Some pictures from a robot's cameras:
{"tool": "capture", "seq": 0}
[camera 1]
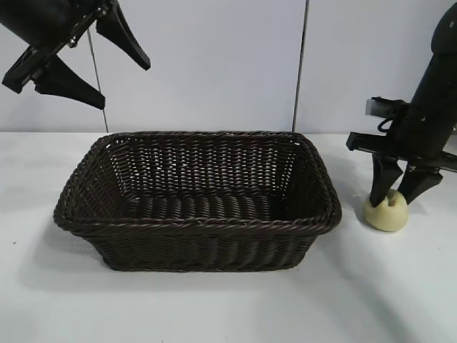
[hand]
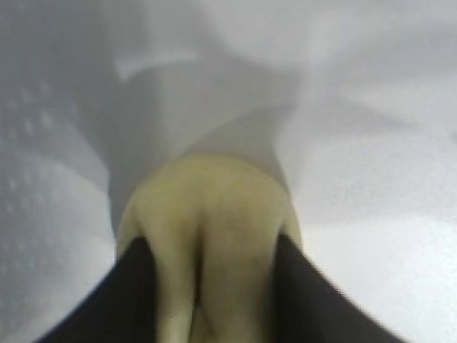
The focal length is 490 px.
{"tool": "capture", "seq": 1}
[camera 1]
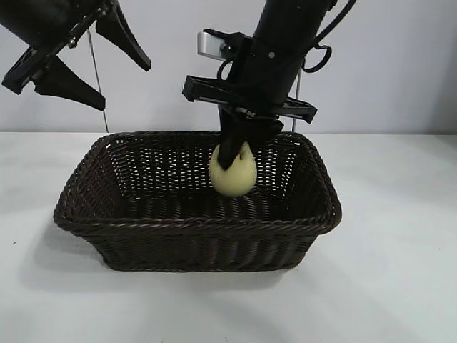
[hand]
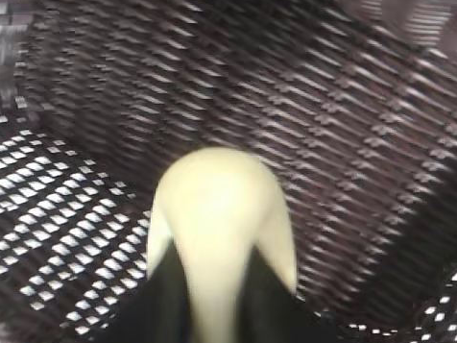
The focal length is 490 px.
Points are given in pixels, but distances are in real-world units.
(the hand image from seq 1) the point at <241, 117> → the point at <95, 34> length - 8 centimetres
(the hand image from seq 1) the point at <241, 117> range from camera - 23 centimetres
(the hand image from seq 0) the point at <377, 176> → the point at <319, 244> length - 3 centimetres
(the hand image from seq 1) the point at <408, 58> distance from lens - 21 centimetres
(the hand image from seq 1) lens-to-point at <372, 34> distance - 21 centimetres
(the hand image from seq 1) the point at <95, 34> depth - 24 centimetres
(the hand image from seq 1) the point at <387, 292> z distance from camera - 24 centimetres
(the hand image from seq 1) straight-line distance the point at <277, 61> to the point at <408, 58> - 5 centimetres
